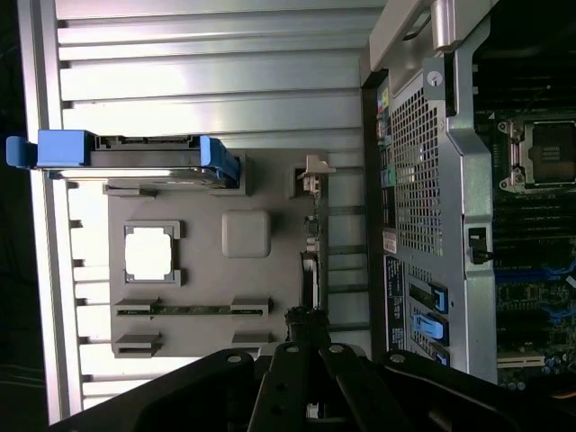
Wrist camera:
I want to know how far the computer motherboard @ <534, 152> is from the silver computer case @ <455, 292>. 22.2 cm
